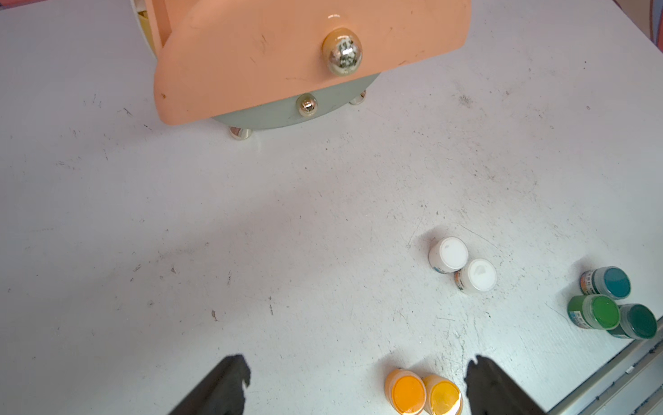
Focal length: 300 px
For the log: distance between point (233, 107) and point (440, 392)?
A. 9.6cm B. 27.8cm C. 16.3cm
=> B
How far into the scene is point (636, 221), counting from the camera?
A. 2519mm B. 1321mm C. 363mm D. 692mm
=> C
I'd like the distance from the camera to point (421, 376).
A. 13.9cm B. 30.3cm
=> B
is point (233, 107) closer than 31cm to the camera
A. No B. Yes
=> B
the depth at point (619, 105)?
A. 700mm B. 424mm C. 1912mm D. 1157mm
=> B
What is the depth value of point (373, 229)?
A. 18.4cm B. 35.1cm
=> B
